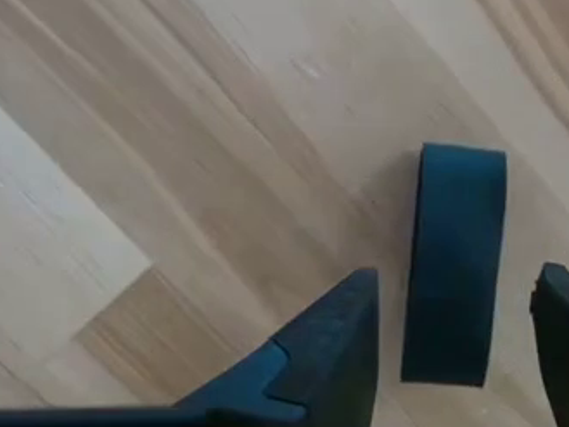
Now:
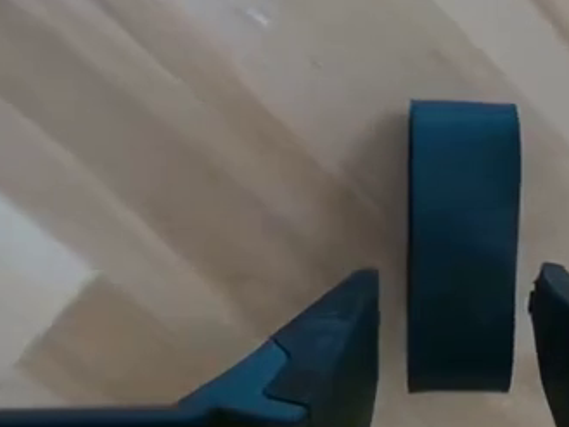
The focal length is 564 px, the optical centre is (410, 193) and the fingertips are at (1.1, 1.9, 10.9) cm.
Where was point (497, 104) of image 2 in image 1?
[491, 150]
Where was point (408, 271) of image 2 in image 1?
[409, 279]
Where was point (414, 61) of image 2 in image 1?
[428, 113]
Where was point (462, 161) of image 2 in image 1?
[459, 190]
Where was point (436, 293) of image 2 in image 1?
[430, 292]
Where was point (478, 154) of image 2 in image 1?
[472, 188]
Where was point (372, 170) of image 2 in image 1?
[386, 196]
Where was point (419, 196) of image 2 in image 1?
[423, 219]
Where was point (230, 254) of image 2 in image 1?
[263, 256]
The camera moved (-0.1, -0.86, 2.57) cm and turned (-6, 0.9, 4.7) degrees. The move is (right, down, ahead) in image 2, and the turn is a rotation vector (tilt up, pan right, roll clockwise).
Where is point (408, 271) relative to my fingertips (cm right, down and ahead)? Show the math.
In image 1: (409, 279)
Lens distortion: small
Without the rotation = (409, 279) rotated by (6, -0.9, -4.7) degrees = (405, 220)
Disparity in y = 220 − 271 = -51 px
Pixels from centre = 220 − 193 = 27 px
Depth = (focal length × move down − pixels from centre × move ahead) / disparity = (564 × (-0.86) − 27 × 2.57) / (-51) = (-485.04 − 69.39) / (-51) = -554.43 / (-51) = 10.9 cm
Right of the camera = (x − centre x) × depth / focal length = (408 − 410) × 10.9 / 564 = 0.0 cm
Down from the camera = (y − centre y) × depth / focal length = (271 − 193) × 10.9 / 564 = 1.5 cm
From the fingertips = (right, down, depth) − fingertips = (0.0, 1.5, 10.9) − (1.1, 1.9, 10.9) = (-1.1, -0.4, 0.0) cm
Between the fingers? yes
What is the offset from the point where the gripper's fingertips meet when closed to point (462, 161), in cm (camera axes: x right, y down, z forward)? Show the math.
In image 1: (459, 190)
Lens distortion: small
Without the rotation = (459, 190) rotated by (6, -0.9, -4.7) degrees = (448, 127)
Disparity in y = 127 − 161 = -34 px
Pixels from centre = 127 − 193 = -66 px
Depth = (focal length × move down − pixels from centre × move ahead) / disparity = (564 × (-0.86) − (-66) × 2.57) / (-34) = (-485.04 − (-169.62)) / (-34) = -315.42 / (-34) = 9.3 cm
Right of the camera = (x − centre x) × depth / focal length = (462 − 410) × 9.3 / 564 = 0.9 cm
Down from the camera = (y − centre y) × depth / focal length = (161 − 193) × 9.3 / 564 = -0.5 cm
From the fingertips = (right, down, depth) − fingertips = (0.9, -0.5, 9.3) − (1.1, 1.9, 10.9) = (-0.2, -2.4, -1.6) cm
Between the fingers? no
